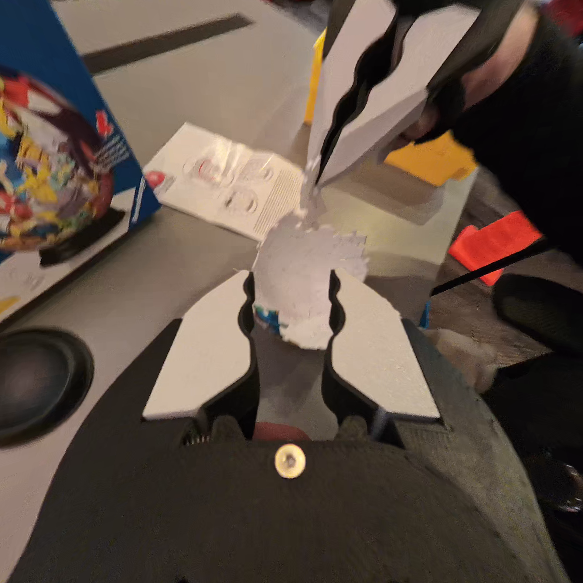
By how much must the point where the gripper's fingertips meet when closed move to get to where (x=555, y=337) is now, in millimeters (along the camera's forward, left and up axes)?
(106, -268, -57)

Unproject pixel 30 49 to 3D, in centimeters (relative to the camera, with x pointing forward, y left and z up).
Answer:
(15.2, 16.2, 15.0)

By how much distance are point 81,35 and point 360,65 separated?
0.533m

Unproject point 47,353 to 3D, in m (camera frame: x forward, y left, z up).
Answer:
(0.196, 0.196, -0.050)

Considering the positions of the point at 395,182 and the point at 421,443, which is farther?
the point at 395,182

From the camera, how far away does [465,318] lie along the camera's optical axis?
1222mm

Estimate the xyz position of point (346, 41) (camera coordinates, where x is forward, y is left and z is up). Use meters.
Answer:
(0.129, -0.029, 0.132)

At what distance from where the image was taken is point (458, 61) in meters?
0.113

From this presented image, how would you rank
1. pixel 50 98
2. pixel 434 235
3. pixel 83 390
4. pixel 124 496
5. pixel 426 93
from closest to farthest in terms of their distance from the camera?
pixel 124 496 < pixel 426 93 < pixel 50 98 < pixel 83 390 < pixel 434 235

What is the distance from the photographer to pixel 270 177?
1.129 ft

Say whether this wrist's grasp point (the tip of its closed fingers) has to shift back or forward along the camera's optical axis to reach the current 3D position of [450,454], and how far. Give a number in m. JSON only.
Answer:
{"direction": "back", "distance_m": 0.089}

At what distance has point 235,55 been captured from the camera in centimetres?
46.2

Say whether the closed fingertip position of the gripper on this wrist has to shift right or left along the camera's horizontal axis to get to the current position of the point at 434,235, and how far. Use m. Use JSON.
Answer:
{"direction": "right", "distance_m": 0.219}

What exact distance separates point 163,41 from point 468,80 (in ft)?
1.762

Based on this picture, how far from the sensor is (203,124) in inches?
14.38

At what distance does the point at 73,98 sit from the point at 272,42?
53.0 cm

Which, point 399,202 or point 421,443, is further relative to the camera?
point 399,202

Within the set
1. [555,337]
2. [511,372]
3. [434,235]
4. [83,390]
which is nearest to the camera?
[83,390]

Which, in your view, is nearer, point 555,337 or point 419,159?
point 555,337

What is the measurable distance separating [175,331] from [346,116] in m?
0.142

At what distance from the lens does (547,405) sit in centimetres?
21.0

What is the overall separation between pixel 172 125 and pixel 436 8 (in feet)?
1.127

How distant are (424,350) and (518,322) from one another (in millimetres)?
265

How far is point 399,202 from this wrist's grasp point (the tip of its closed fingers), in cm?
33.0

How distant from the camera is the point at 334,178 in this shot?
0.440 feet

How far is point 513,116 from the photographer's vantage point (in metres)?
0.182

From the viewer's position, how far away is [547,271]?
1.556m
